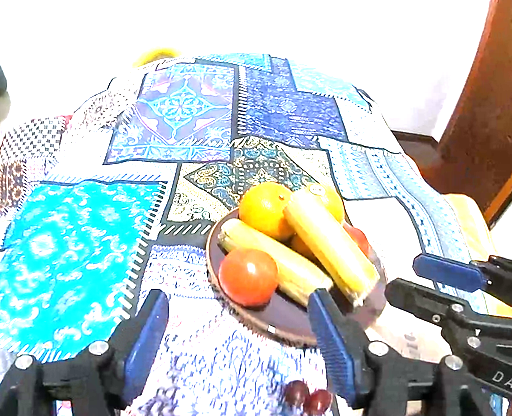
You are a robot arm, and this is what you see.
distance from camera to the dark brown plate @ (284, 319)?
218 millimeters.
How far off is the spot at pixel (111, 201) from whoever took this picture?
319 millimeters from the camera.
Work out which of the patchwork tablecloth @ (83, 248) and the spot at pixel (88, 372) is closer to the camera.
The closer one is the spot at pixel (88, 372).
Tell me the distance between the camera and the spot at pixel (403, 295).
The spot at pixel (403, 295) sits about 140 millimeters away.
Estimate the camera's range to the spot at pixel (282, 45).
1255 millimeters or so.
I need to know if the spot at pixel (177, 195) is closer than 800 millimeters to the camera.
Yes
